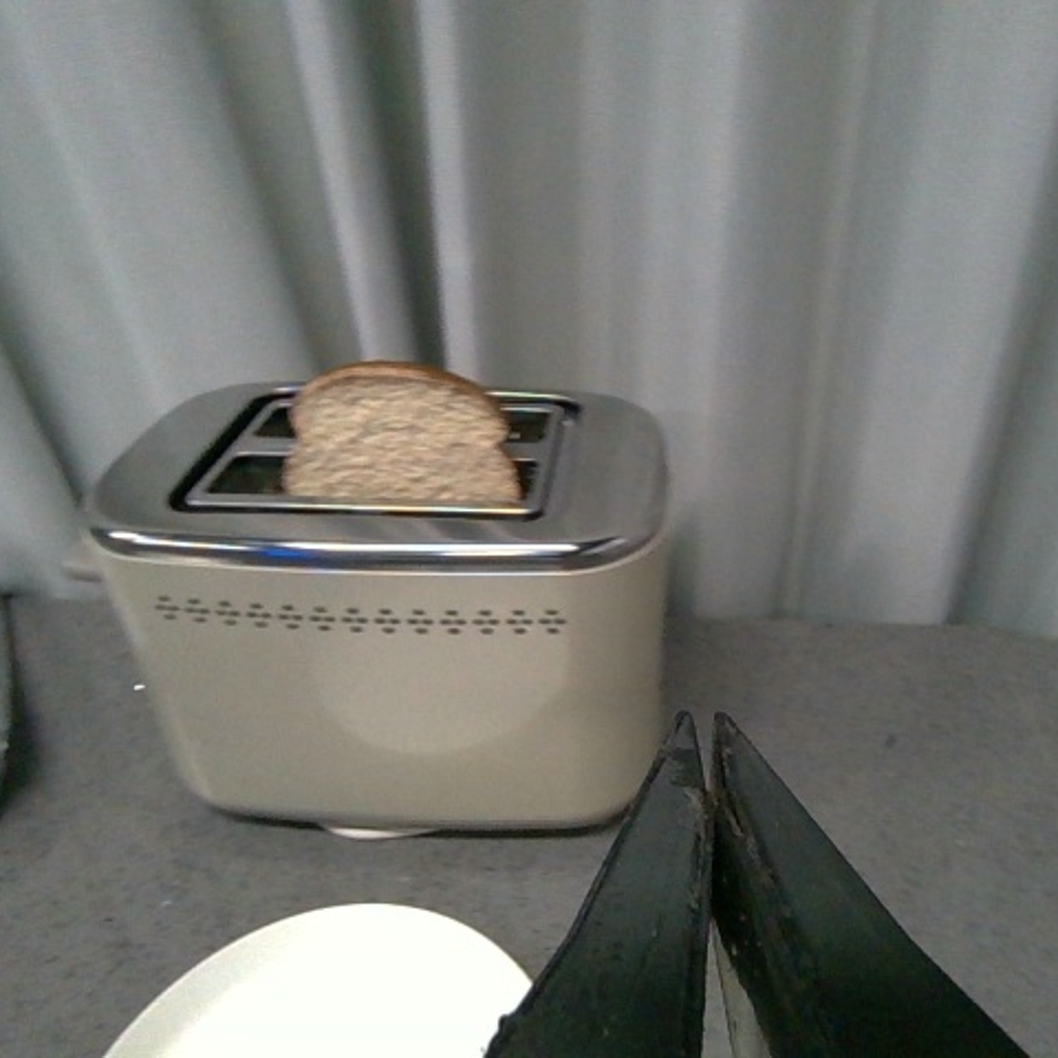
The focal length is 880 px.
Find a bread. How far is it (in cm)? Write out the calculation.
Position in the image: (382, 428)
Edge pixels: (296, 432), (505, 432)
Size in pixels = 505 - 296 = 209 px
Physical size ≈ 9.1 cm
Distance = focal length · physical size / size in pixels = 880 · 9.1 / 209 = 38.3 cm
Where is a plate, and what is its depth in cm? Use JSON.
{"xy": [358, 979], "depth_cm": 37.6}
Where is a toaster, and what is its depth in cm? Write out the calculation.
Position in the image: (397, 666)
Edge pixels: (115, 607), (662, 607)
Size in pixels = 662 - 115 = 547 px
Physical size ≈ 23.5 cm
Distance = focal length · physical size / size in pixels = 880 · 23.5 / 547 = 37.8 cm
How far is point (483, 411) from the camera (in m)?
0.373
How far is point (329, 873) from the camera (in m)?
0.427
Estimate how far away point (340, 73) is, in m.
0.442
